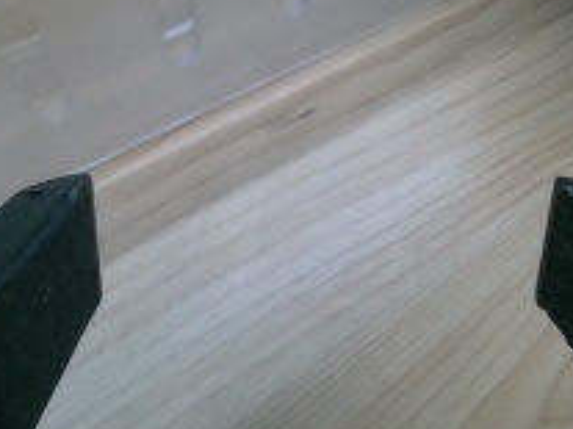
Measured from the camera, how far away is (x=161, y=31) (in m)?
0.152

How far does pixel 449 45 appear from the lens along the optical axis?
0.708 ft

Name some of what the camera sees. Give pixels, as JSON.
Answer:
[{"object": "clear tray", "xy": [20, 23]}]

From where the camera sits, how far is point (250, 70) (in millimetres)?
187

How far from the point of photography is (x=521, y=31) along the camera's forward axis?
0.731 feet

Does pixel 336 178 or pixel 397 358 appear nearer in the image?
pixel 397 358

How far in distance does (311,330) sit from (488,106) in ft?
0.333

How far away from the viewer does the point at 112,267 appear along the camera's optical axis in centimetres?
15.8

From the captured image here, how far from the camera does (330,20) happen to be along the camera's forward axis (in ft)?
0.634

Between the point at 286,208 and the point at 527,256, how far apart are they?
0.068 m

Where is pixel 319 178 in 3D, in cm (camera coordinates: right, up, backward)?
(1.0, 1.1, -17.9)

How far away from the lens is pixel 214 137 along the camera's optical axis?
18.5 cm

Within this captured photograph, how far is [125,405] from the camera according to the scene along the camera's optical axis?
0.457 ft

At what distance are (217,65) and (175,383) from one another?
0.297 feet

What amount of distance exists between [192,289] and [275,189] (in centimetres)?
3.9

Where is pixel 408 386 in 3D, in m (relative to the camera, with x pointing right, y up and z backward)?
(0.029, -0.041, -0.146)

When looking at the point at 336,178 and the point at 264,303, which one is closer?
the point at 264,303

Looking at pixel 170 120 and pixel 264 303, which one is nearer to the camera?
pixel 264 303
